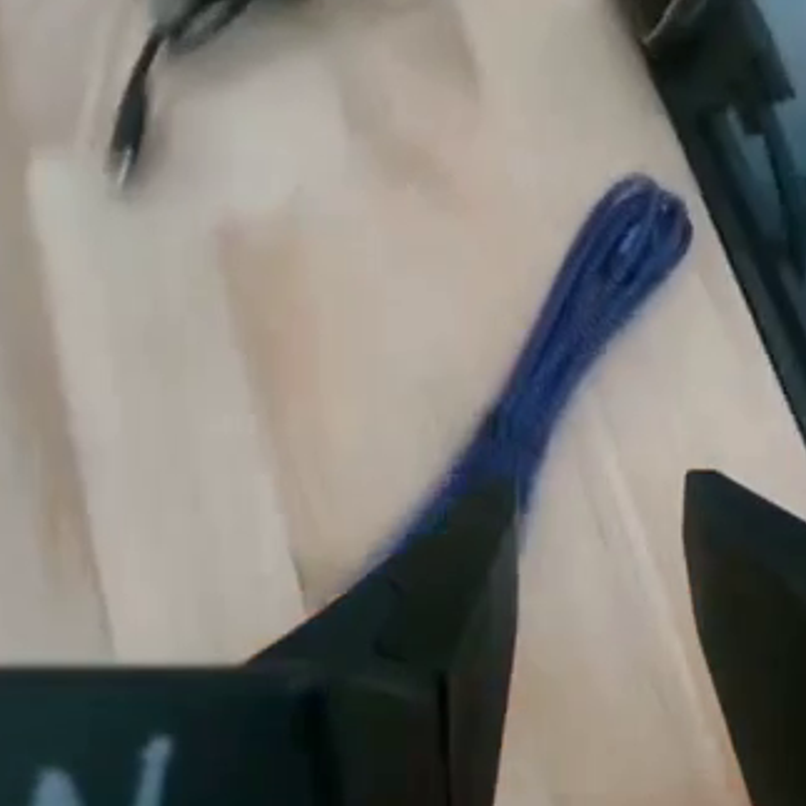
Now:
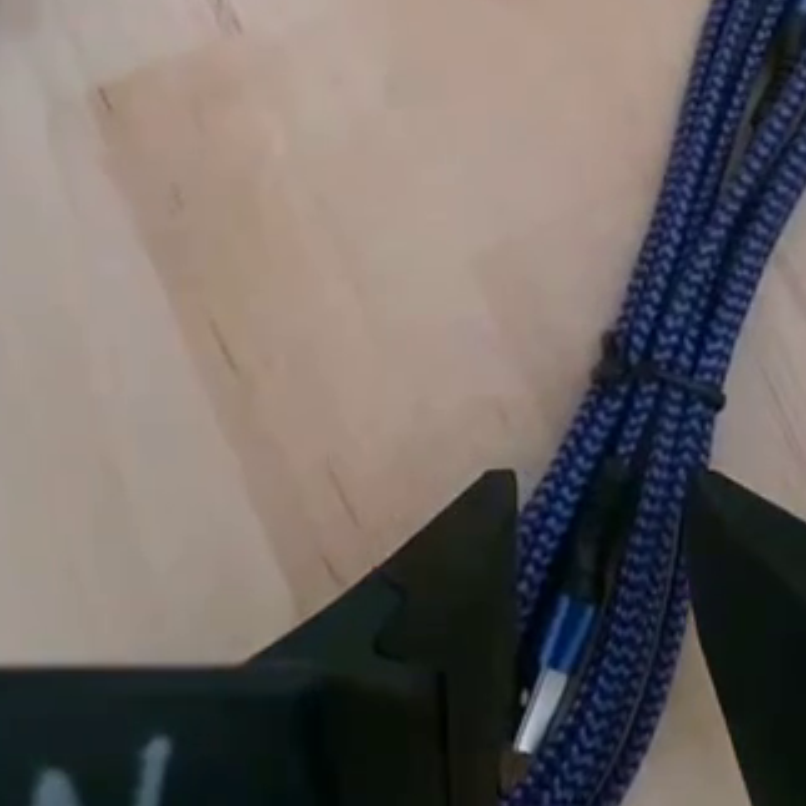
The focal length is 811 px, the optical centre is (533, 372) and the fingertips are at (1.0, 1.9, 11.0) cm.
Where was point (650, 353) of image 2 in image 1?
[512, 416]
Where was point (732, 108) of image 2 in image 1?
[574, 298]
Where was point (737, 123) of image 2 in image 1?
[576, 305]
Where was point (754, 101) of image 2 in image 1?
[587, 296]
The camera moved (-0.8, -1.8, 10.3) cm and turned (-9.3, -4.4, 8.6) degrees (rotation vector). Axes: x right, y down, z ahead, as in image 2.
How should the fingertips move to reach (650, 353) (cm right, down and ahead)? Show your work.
Match in image 1: (512, 416)
Lens distortion: small
Without the rotation = (512, 416) rotated by (9.3, 4.4, -8.6) degrees = (571, 282)
Shift in x = 571 - 650 = -79 px
Pixels from centre = 571 - 533 = 38 px
Depth = (focal length × move right - pixels from centre × move ahead) / shift = (811 × (-0.8) - 38 × 10.3) / (-79) = (-648.8 - 391.4) / (-79) = -1040.2 / (-79) = 13.2 cm
Right of the camera = (x - centre x) × depth / focal length = (650 - 533) × 13.2 / 811 = 1.9 cm
Down from the camera = (y - centre y) × depth / focal length = (353 - 372) × 13.2 / 811 = -0.3 cm
Offset = (right, down, depth) - fingertips = (1.9, -0.3, 13.2) - (1.0, 1.9, 11.0) = (0.9, -2.2, 2.2) cm
Would closing now pinch that exact spot? no
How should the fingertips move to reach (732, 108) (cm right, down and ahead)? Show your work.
Match in image 1: (574, 298)
Lens distortion: small
Without the rotation = (574, 298) rotated by (9.3, 4.4, -8.6) degrees = (617, 151)
Shift in x = 617 - 732 = -115 px
Pixels from centre = 617 - 533 = 84 px
Depth = (focal length × move right - pixels from centre × move ahead) / shift = (811 × (-0.8) - 84 × 10.3) / (-115) = (-648.8 - 865.2) / (-115) = -1514 / (-115) = 13.2 cm
Right of the camera = (x - centre x) × depth / focal length = (732 - 533) × 13.2 / 811 = 3.2 cm
Down from the camera = (y - centre y) × depth / focal length = (108 - 372) × 13.2 / 811 = -4.3 cm
Offset = (right, down, depth) - fingertips = (3.2, -4.3, 13.2) - (1.0, 1.9, 11.0) = (2.2, -6.2, 2.2) cm
Would closing now pinch that exact spot? no
